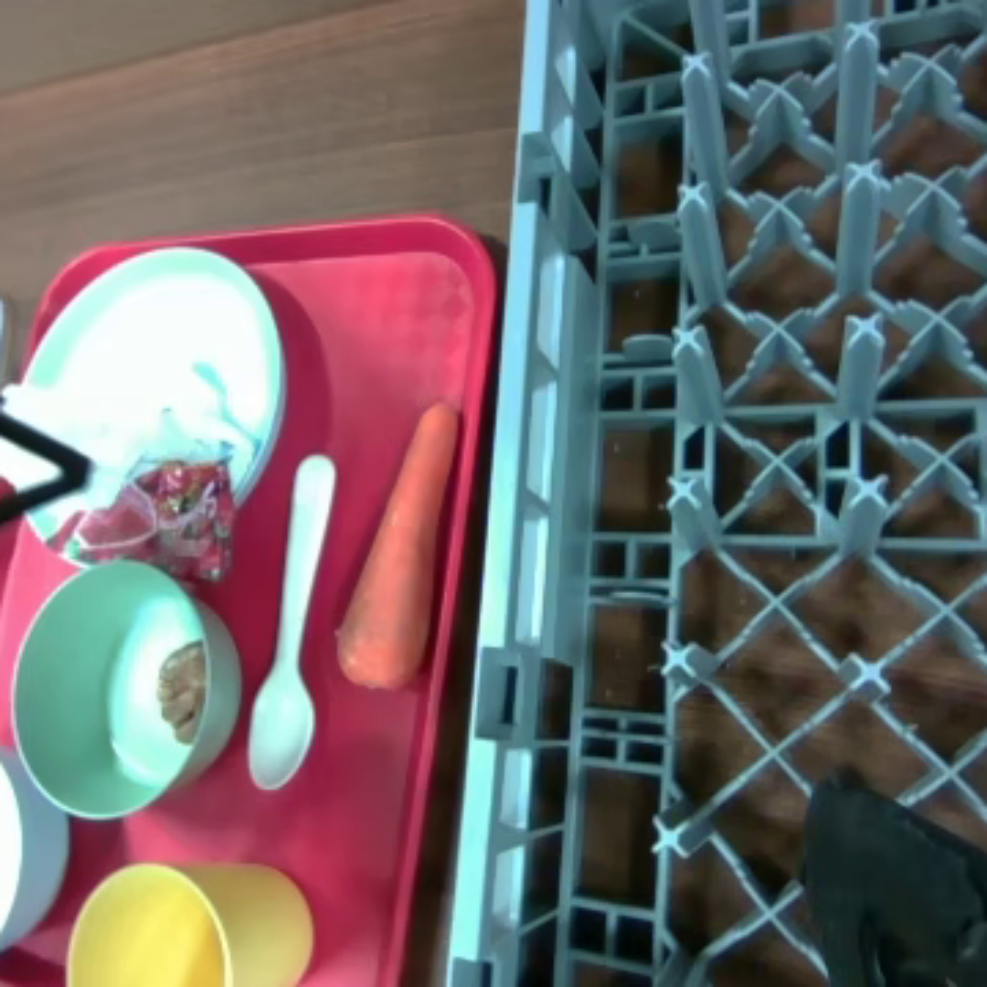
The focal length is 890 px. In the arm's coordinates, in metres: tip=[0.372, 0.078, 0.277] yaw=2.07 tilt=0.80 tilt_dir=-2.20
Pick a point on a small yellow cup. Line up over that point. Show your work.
Small yellow cup: pixel (196, 922)
Where the gripper would land: (668, 767)
Gap right in the image ≈ -0.188 m
Gap up in the image ≈ -0.064 m
Image right, in the arm's axes = (cos(yaw), sin(yaw)) = (cos(2.07), sin(2.07)) = (-0.479, 0.878)
Image up, in the arm's axes = (-sin(yaw), cos(yaw)) = (-0.878, -0.479)
Move = gap right × image right + gap up × image up = -0.188 × (-0.479, 0.878) + (-0.064) × (-0.878, -0.479) = (0.146, -0.134) m
Goal = tip + move = (0.372, 0.078) + (0.146, -0.134) = (0.518, -0.056) m
Length of the move = √(0.146² + (-0.134)²) = 0.198 m
Lined up to begin with (within 0.02 m)? 0.198 ≥ 0.02, so no
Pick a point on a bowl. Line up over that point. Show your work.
Bowl: pixel (102, 752)
Where the gripper would land: (668, 767)
Gap right in the image ≈ -0.274 m
Gap up in the image ≈ 0.003 m
Image right, in the arm's axes = (cos(yaw), sin(yaw)) = (cos(2.07), sin(2.07)) = (-0.479, 0.878)
Image up, in the arm's axes = (-sin(yaw), cos(yaw)) = (-0.878, -0.479)
Move = gap right × image right + gap up × image up = -0.274 × (-0.479, 0.878) + 0.003 × (-0.878, -0.479) = (0.129, -0.242) m
Goal = tip + move = (0.372, 0.078) + (0.129, -0.242) = (0.501, -0.164) m
Length of the move = √(0.129² + (-0.242)²) = 0.274 m
Lined up to begin with (within 0.02 m)? 0.274 ≥ 0.02, so no
